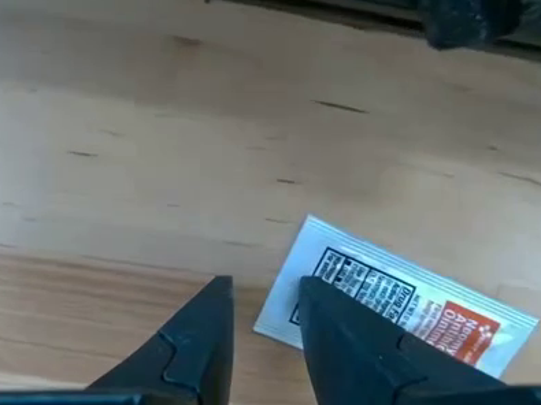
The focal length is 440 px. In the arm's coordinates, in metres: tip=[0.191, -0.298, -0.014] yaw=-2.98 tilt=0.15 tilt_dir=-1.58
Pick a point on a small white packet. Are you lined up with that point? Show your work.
Small white packet: pixel (458, 319)
Where the gripper would land: (273, 287)
Offset right in the picture ≈ 0.049 m
Offset up in the picture ≈ -0.010 m
Picture right, in the arm's axes = (cos(yaw), sin(yaw)) = (cos(-2.98), sin(-2.98)) = (-0.987, -0.161)
Picture up, in the arm's axes = (-sin(yaw), cos(yaw)) = (0.161, -0.987)
Move = offset right × picture right + offset up × picture up = 0.049 × (-0.987, -0.161) + (-0.010) × (0.161, -0.987) = (-0.050, 0.002) m
Goal = tip + move = (0.191, -0.298) + (-0.050, 0.002) = (0.141, -0.296) m
Distance to move = √((-0.050)² + 0.002²) = 0.050 m
Lined up (within 0.02 m)? 0.050 ≥ 0.02, so no
